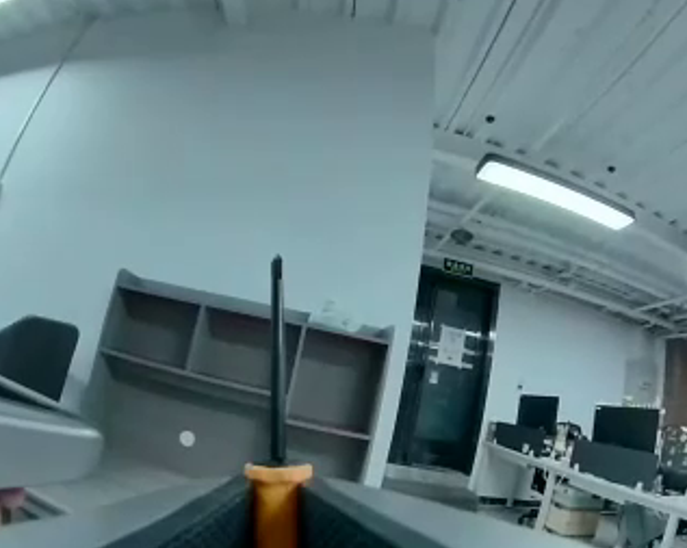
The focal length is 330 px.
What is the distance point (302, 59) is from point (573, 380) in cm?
451.5

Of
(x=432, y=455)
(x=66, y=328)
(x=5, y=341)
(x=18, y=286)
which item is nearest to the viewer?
(x=5, y=341)

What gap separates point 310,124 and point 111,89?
3.272 feet

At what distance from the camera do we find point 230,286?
1.05m

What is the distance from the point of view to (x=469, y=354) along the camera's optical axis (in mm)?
3850

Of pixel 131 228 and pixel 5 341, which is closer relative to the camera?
pixel 5 341

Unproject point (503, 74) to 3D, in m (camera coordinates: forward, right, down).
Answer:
(1.719, 0.930, -1.141)

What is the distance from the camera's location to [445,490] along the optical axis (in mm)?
3063

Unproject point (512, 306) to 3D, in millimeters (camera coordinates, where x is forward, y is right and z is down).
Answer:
(3958, 2116, 357)

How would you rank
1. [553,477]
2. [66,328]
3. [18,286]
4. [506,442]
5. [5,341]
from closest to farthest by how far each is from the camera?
1. [5,341]
2. [66,328]
3. [18,286]
4. [553,477]
5. [506,442]

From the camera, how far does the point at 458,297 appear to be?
4035 millimetres

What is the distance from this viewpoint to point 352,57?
142.3cm

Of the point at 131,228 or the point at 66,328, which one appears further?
the point at 131,228

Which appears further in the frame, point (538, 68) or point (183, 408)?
point (538, 68)

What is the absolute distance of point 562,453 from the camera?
244.1 centimetres

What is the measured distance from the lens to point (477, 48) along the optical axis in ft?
5.28

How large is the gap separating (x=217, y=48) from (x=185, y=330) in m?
1.34

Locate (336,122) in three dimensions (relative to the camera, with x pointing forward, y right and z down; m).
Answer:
(1.294, -0.014, -0.612)

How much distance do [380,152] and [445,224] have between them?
6.325ft

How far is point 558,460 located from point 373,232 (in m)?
2.82

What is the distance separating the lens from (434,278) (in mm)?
4081

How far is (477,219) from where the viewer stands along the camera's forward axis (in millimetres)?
2921

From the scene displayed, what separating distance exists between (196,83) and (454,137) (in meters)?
1.71
